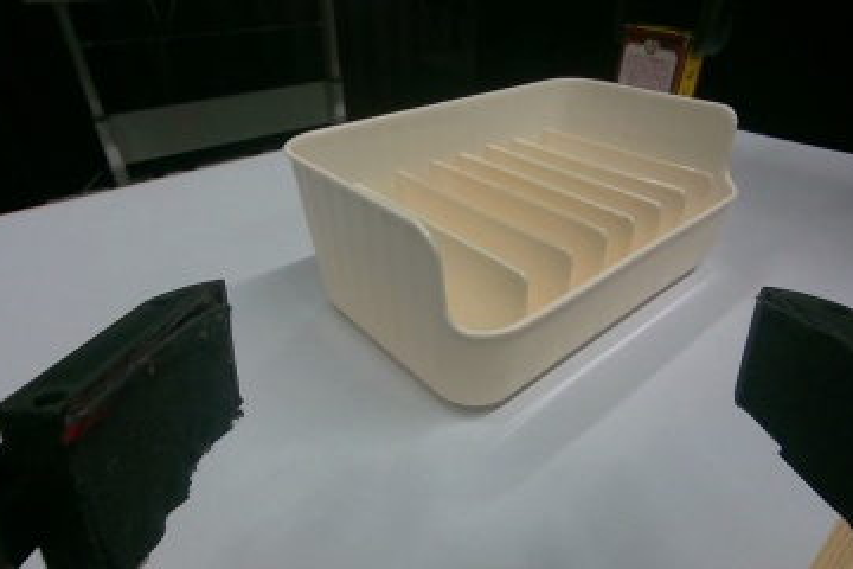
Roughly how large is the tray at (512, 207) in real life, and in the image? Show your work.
True size: about 23.8 cm
Edges: (324, 284), (736, 194)
Size in pixels = sqrt((736 - 324)^2 + (284 - 194)^2) = 422 px
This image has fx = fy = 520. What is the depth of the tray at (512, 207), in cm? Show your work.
Distance from the camera = focal length * true size / size in pixels = 520 * 23.8 / 422 = 29.3 cm
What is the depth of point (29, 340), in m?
0.271
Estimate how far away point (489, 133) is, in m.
0.334
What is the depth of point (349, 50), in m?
1.712
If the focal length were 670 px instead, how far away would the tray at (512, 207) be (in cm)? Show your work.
Distance from the camera = focal length * true size / size in pixels = 670 * 23.8 / 422 = 37.8 cm
